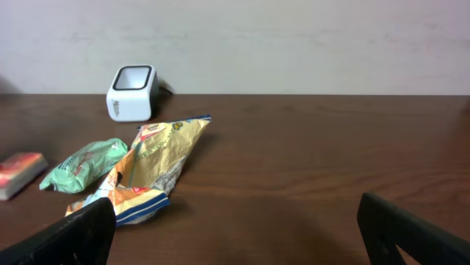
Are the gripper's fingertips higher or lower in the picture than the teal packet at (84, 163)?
lower
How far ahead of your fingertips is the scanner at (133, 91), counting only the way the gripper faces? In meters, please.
about 0.392 meters
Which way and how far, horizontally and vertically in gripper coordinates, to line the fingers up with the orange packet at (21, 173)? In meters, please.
left: 0.292 meters, then down: 0.116 meters
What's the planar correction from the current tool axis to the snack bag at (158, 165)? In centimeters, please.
left: 10.7 centimeters, then down: 11.2 centimeters
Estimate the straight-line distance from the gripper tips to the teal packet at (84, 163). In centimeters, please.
about 31.2 centimeters
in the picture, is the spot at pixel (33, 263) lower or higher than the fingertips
lower
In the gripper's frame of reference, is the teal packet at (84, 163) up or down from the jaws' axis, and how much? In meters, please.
down: 0.106 meters
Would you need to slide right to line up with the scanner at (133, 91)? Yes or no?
no
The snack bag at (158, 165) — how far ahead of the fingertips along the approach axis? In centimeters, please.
about 21.3 centimeters
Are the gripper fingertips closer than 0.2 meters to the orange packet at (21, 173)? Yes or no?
no
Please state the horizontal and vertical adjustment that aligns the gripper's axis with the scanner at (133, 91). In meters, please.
left: 0.202 meters, then down: 0.054 meters
